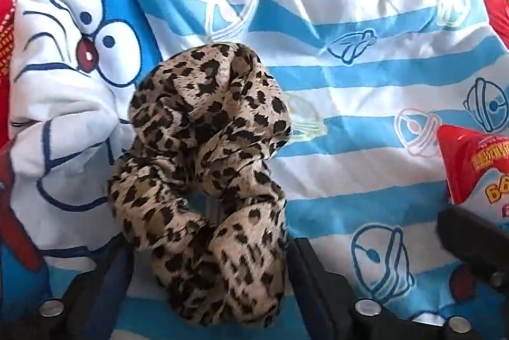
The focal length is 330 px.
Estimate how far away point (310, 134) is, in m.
0.163
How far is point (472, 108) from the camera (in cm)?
16.9
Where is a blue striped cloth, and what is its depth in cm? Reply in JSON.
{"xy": [380, 50], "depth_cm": 18.5}
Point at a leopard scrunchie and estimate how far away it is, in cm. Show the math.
Position in the image: (210, 115)
Edge pixels: (110, 180), (280, 186)
Span in the image = √((280 - 110)² + (186 - 180)²) = 170 px
Actual span ≈ 6.0 cm
Distance from the camera = focal length · actual span / span in the image = 330 · 6.0 / 170 = 11.6 cm
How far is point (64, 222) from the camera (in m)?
0.123
